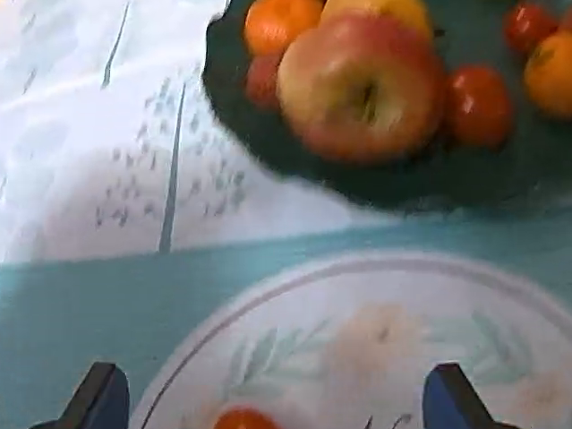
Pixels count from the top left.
> Which side of centre would the reddish fruit at (479, 106) appear on in a copy of this photo wrongly mirrored left-to-right once, right or left? Return JSON.
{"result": "left"}
> Say someone nudges the green dish at (549, 155) straight away from the middle of the picture. Would it slide left or right? Return JSON.
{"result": "right"}
